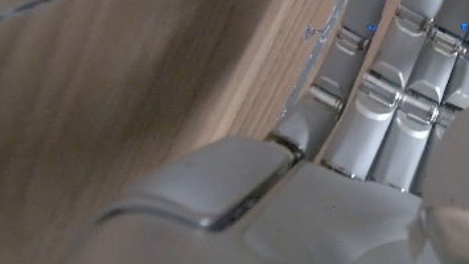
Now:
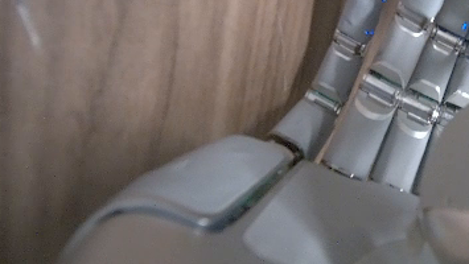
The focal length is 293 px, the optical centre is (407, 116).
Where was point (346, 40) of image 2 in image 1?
moved
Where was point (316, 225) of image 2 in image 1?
moved
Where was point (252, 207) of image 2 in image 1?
on the gripper
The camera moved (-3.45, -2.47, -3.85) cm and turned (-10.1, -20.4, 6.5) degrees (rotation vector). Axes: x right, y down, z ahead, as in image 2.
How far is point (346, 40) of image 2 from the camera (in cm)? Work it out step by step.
Match in image 1: it moved, so can't triangulate
Estimated depth ≈ 11.5 cm
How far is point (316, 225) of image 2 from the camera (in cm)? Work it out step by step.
Match in image 1: it moved, so can't triangulate
Estimated depth ≈ 6.2 cm
